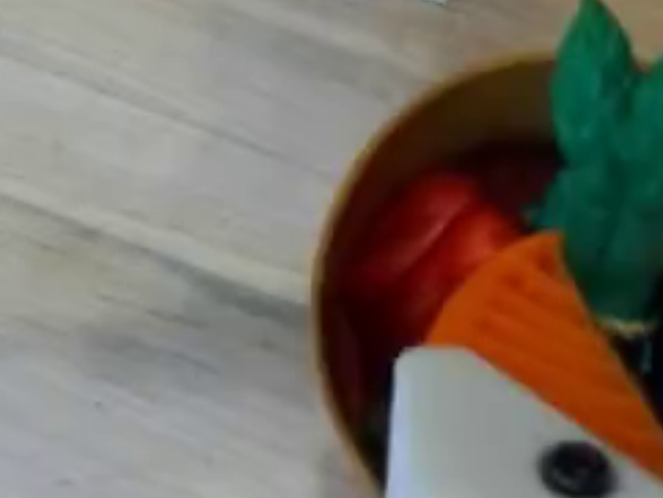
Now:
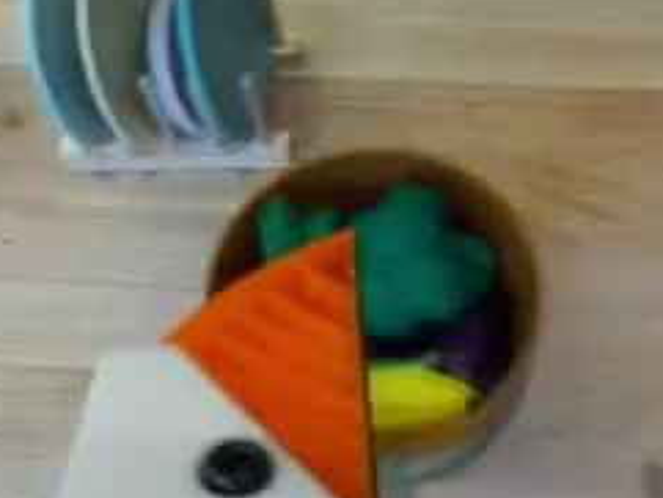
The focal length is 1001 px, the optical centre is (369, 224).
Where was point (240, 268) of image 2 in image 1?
[372, 188]
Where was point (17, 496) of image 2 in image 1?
out of view
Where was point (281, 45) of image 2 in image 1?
out of view
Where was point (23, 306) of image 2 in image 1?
[8, 97]
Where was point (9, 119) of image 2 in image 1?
out of view
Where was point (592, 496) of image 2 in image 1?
out of view
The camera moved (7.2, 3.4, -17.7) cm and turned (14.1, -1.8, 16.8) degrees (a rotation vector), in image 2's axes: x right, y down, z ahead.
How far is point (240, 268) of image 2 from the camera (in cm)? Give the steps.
Match in image 1: (372, 188)
Lens distortion: small
With the camera's turn undone = (372, 188) rotated by (-14.1, 1.8, -16.8) degrees = (429, 430)
Parallax in x = 429 - 240 = 189 px
Pixels from centre = 429 - 369 = 60 px
Depth = (focal length * move right - pixels from centre * move ahead) / parallax = (1001 * 7.2 - 60 * (-17.7)) / 189 = (7207.2 - (-1062)) / 189 = 8269.2 / 189 = 43.8 cm
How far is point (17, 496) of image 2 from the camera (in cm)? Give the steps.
Match in image 1: out of view, so can't triangulate
Depth by eye ≈ 48.0 cm
